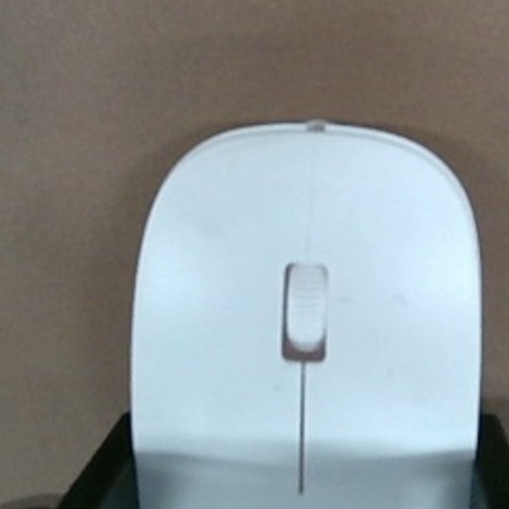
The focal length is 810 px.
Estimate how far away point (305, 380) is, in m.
0.121
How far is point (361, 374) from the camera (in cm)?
12.1
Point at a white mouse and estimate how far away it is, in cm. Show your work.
Pixel: (307, 343)
Endpoints: (132, 395), (478, 395)
Apparent size = 478 - 132 = 346 px
Physical size ~ 5.3 cm
Distance = focal length * physical size / apparent size = 810 * 5.3 / 346 = 12.4 cm
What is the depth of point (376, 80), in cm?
13.5
